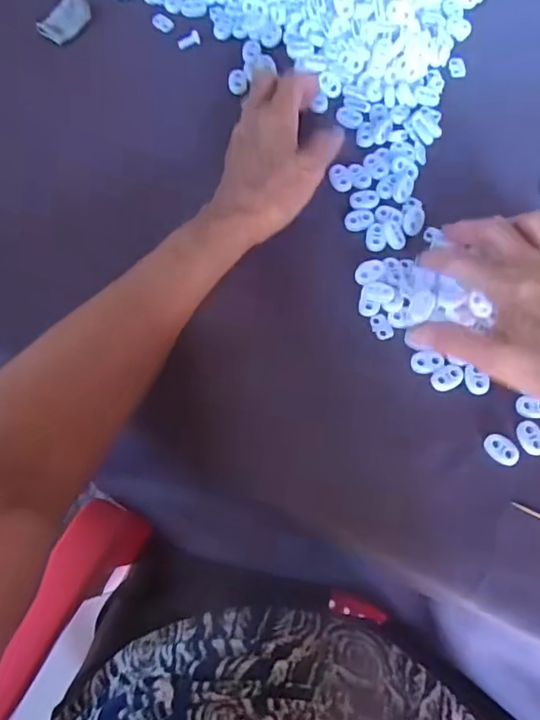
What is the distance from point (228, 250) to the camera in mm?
359

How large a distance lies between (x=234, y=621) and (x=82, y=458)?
0.532 feet

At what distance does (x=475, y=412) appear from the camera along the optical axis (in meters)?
0.359

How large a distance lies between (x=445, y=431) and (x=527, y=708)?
201 millimetres

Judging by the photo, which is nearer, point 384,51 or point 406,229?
point 406,229

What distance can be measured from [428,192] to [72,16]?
1.157 ft

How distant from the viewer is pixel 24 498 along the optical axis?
0.828ft

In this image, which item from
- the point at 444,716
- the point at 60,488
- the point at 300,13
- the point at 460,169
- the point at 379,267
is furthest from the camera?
the point at 300,13

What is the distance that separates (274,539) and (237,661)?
0.302 feet

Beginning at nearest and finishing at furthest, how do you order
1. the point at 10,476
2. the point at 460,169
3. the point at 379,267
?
the point at 10,476 → the point at 379,267 → the point at 460,169

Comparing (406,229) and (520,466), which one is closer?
(520,466)

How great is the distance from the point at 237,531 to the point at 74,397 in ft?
0.569

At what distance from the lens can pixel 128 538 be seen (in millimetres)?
411

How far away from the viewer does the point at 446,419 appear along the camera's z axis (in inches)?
14.11

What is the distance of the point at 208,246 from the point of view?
349mm

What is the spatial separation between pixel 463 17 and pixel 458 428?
0.368m

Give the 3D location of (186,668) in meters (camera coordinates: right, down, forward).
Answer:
(-0.050, 0.184, 0.315)

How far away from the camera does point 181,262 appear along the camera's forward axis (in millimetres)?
340

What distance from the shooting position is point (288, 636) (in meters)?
0.334

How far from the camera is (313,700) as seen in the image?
0.922ft

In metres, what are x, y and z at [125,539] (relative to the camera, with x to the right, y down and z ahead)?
(-0.110, 0.136, 0.407)

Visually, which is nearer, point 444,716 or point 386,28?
point 444,716

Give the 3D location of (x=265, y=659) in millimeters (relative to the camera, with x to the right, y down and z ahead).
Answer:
(-3, 177, 312)
